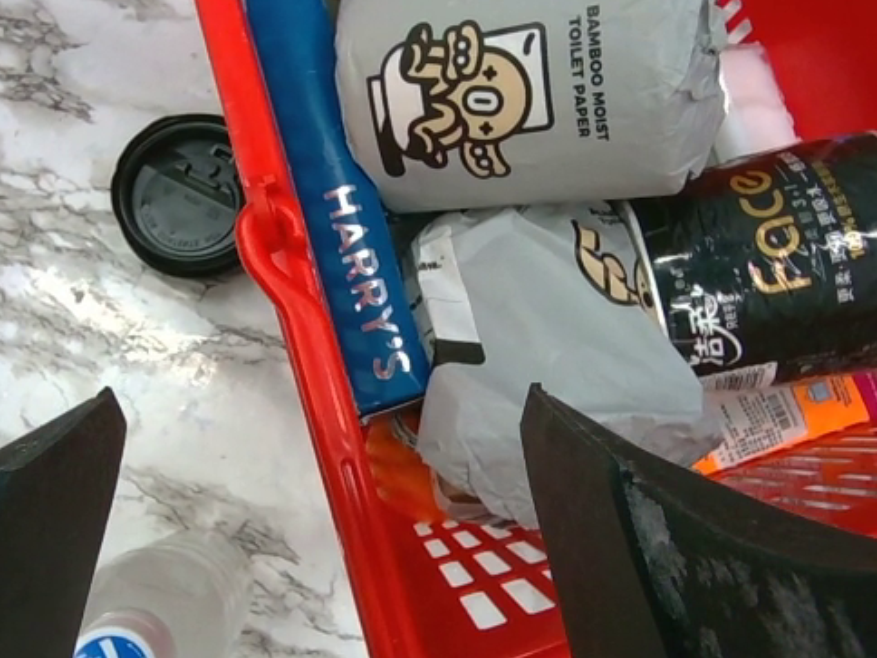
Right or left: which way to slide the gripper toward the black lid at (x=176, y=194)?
left

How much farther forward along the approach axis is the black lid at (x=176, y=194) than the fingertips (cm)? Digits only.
25.0

